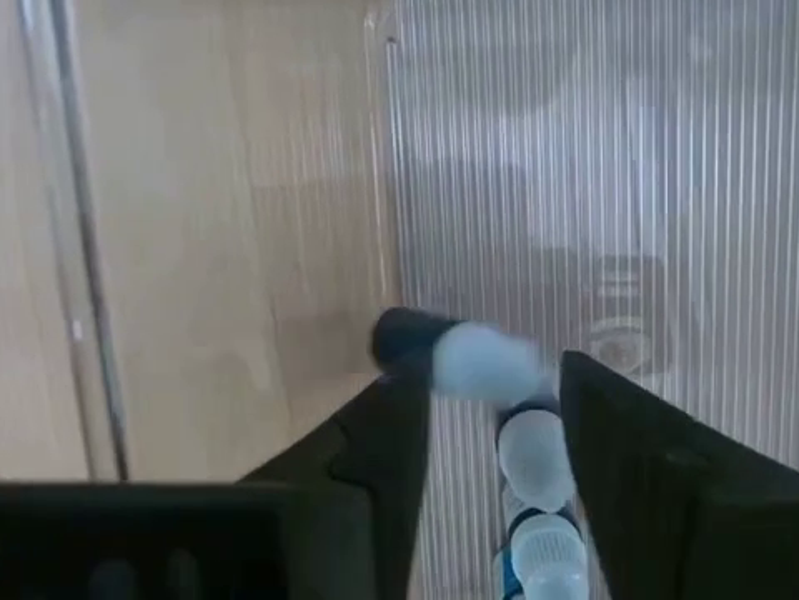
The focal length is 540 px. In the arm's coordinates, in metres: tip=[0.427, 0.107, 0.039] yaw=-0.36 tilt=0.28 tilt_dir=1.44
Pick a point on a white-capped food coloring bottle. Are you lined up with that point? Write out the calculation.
White-capped food coloring bottle: at (463, 357)
Spot straight below the gripper: (494, 367)
Gap right in the image: about -0.007 m
Gap up in the image: about 0.003 m
Image right, in the arm's axes = (cos(yaw), sin(yaw)) = (cos(-0.36), sin(-0.36)) = (0.936, -0.352)
Image up, in the arm's axes = (-sin(yaw), cos(yaw)) = (0.352, 0.936)
Move = gap right * image right + gap up * image up = -0.007 * (0.936, -0.352) + 0.003 * (0.352, 0.936) = (-0.005, 0.005) m
Target = tip + move = (0.427, 0.107) + (-0.005, 0.005) = (0.422, 0.112) m
Distance to move = sqrt((-0.005)^2 + 0.005^2) = 0.007 m
Lined up (within 0.02 m)? 0.007 < 0.02, so yes
